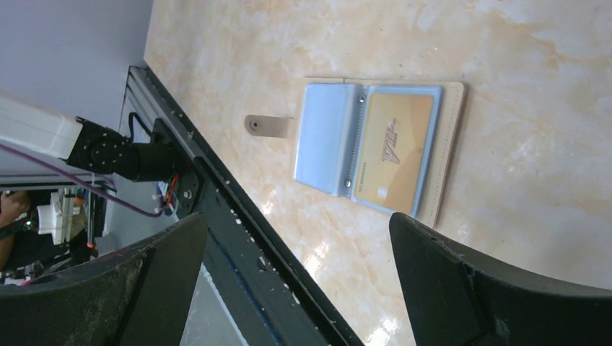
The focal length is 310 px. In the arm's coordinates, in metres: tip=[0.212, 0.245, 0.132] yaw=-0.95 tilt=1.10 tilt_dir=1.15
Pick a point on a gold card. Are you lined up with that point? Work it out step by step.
Gold card: at (398, 113)
Spot straight below the gripper: (405, 204)
Error right in the picture ≈ -0.004 m
Error up in the picture ≈ 0.067 m
Picture right, in the arm's axes = (cos(yaw), sin(yaw)) = (cos(-0.95), sin(-0.95)) = (0.582, -0.813)
Picture up, in the arm's axes = (-sin(yaw), cos(yaw)) = (0.813, 0.582)
Move = error right · picture right + error up · picture up = -0.004 · (0.582, -0.813) + 0.067 · (0.813, 0.582) = (0.052, 0.042) m
New position = tip + move = (0.212, 0.245) + (0.052, 0.042) = (0.264, 0.287) m
Length of the move = √(0.052² + 0.042²) = 0.067 m
Lined up (within 0.02 m)? 0.067 ≥ 0.02, so no
